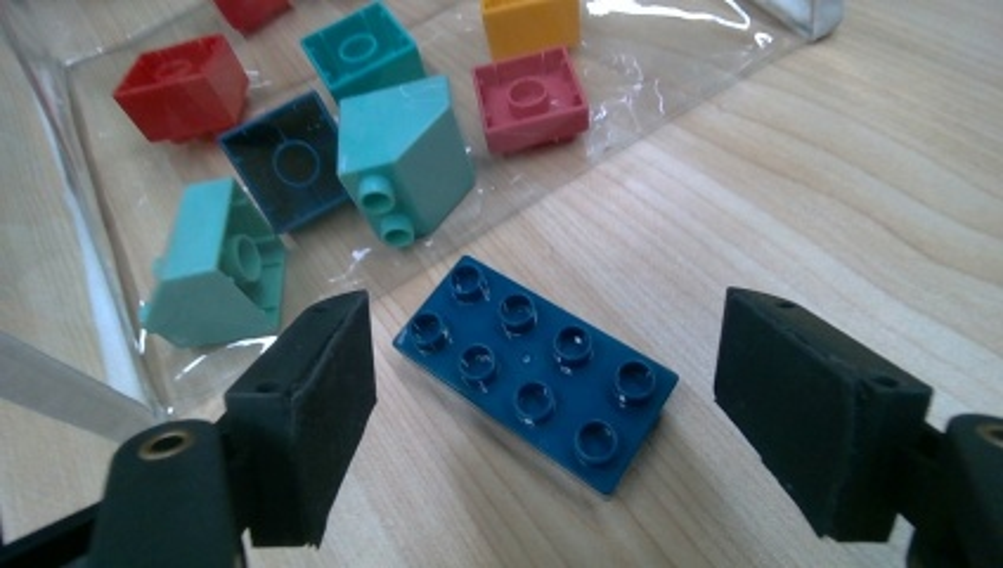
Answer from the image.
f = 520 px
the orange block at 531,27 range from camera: 7 inches.
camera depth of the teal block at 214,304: 5 inches.
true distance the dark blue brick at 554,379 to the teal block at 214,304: 3 inches.
